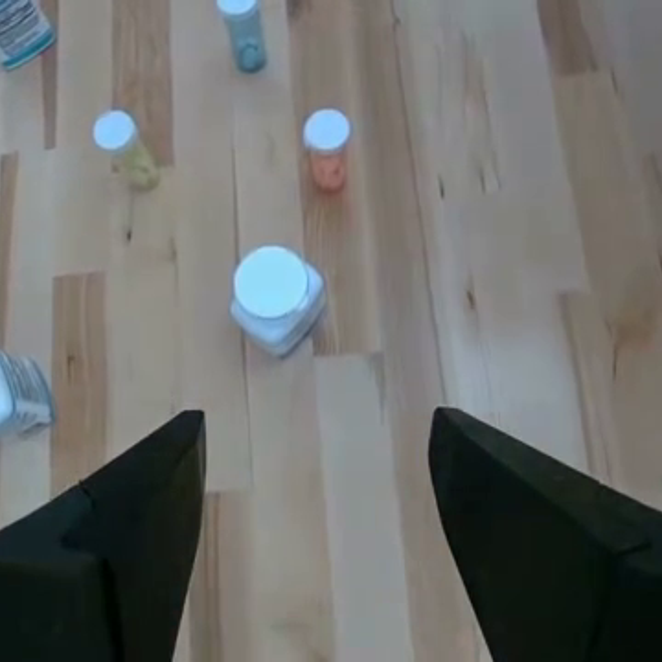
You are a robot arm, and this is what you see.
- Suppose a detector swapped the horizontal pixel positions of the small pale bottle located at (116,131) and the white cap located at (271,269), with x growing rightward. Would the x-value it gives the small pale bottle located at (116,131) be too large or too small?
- too large
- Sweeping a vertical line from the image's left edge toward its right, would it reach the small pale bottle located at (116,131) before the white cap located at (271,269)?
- yes
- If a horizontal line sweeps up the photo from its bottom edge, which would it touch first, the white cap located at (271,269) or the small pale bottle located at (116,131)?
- the white cap
